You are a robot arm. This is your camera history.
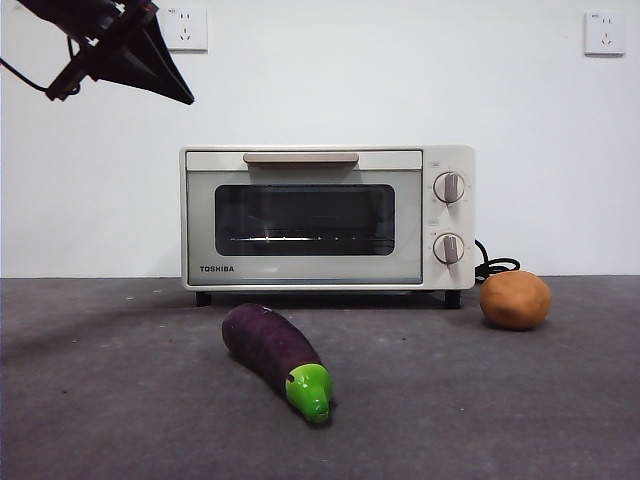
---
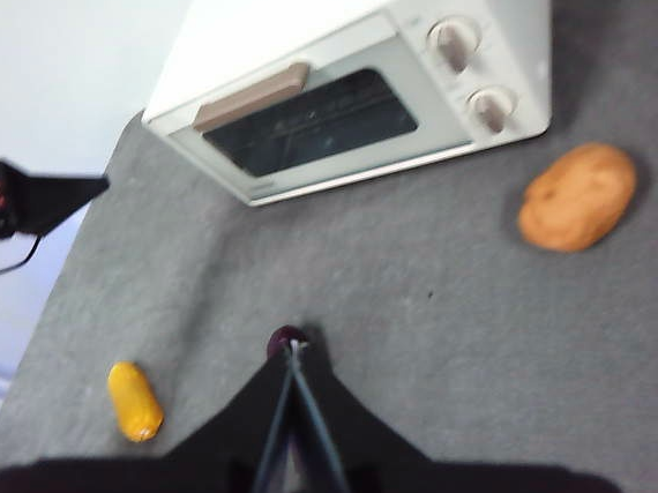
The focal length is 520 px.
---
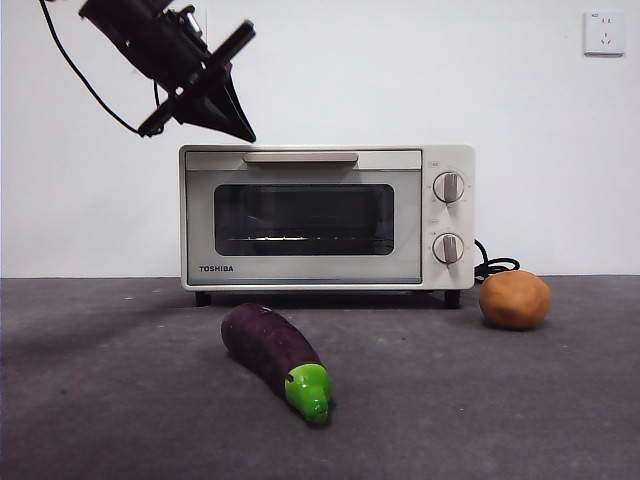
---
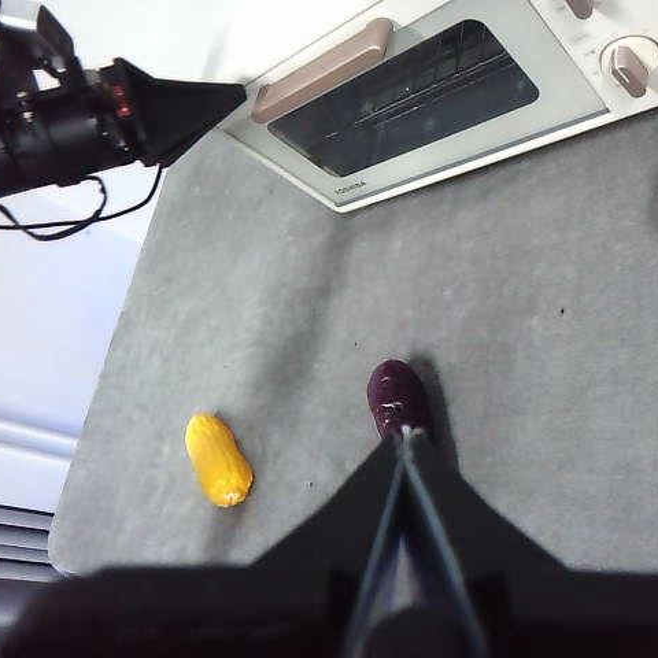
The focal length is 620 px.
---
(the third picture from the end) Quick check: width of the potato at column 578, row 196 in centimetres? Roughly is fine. 7
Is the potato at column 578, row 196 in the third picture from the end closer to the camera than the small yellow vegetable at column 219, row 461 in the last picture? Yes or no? Yes.
